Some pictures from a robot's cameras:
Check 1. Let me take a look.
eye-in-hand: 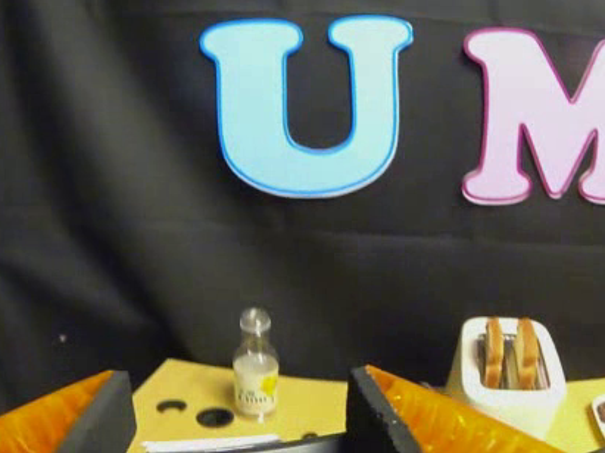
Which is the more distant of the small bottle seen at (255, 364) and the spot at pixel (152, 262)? The spot at pixel (152, 262)
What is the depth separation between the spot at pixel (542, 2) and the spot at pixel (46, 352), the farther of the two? 20.5 cm
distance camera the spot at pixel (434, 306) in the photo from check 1 75.3 cm
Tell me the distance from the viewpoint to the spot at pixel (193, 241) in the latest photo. 74.3 cm
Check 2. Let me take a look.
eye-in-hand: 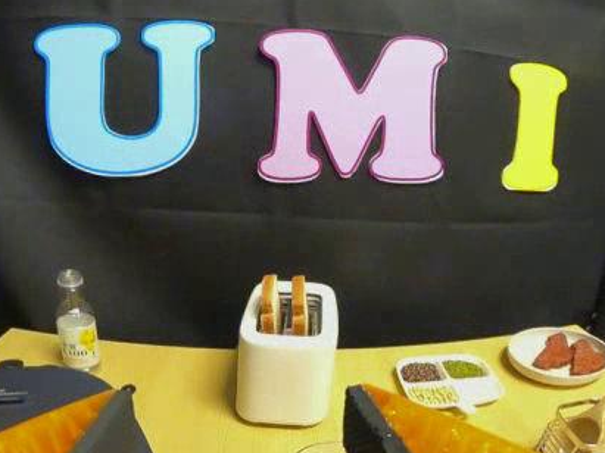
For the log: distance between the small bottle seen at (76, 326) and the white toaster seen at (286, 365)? 32.8 cm
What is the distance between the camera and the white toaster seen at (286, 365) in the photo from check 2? 54.5 cm
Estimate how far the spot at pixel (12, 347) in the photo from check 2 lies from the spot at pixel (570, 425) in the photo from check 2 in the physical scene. 85.6 cm
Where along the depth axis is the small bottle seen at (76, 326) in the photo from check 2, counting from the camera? 63.0 cm
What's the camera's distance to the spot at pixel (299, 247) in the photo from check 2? 87.8 cm
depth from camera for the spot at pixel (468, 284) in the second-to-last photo 74.0 cm
